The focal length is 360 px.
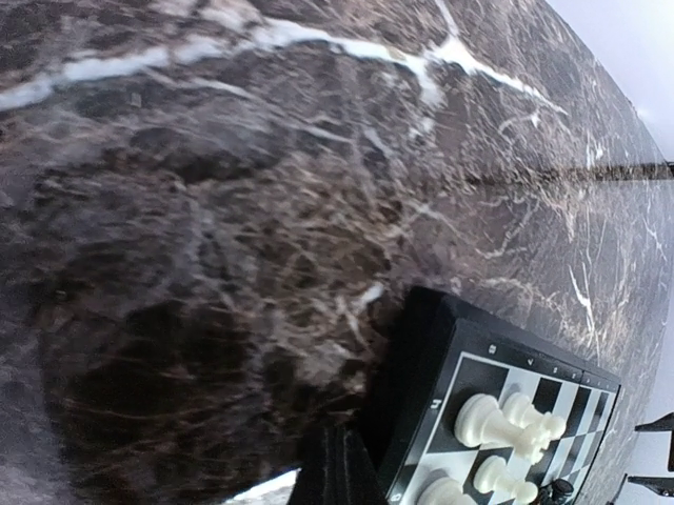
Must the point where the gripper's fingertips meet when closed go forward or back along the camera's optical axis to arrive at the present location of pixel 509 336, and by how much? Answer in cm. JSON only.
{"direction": "forward", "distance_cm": 1.9}

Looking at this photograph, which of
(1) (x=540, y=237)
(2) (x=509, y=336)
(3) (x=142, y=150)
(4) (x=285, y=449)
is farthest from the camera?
(1) (x=540, y=237)

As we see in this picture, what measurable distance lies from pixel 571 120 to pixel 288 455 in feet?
0.714

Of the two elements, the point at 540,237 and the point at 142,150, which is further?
the point at 540,237

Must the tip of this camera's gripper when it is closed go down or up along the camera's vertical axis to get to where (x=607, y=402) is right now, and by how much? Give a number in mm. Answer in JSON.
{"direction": "down", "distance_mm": 57}

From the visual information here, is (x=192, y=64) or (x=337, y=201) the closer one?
(x=192, y=64)

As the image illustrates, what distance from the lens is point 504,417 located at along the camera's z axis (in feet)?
0.333

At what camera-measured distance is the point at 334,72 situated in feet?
0.294

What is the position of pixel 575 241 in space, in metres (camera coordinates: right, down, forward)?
(0.141, -0.007, 0.173)

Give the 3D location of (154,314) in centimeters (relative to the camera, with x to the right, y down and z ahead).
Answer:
(-3.8, 1.3, 7.2)

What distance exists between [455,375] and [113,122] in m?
0.110

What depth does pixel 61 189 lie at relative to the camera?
6.0cm

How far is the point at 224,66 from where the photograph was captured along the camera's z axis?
0.247ft

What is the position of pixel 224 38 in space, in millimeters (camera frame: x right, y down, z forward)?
(-25, -52, 74)

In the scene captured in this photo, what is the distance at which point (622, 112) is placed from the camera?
24.1cm

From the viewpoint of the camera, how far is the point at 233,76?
77 millimetres

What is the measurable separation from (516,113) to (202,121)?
5.12 inches

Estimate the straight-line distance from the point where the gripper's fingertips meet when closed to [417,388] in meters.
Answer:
0.028

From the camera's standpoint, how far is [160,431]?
73 millimetres

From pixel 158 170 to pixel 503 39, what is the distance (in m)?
0.153

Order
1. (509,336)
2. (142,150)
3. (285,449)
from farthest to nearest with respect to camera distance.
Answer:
(509,336)
(285,449)
(142,150)

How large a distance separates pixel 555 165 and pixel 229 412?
0.591 feet

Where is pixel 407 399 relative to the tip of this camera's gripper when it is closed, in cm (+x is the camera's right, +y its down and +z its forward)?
(2.0, -1.2, 0.5)

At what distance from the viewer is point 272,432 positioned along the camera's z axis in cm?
8.8

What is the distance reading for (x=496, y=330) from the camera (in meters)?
0.108
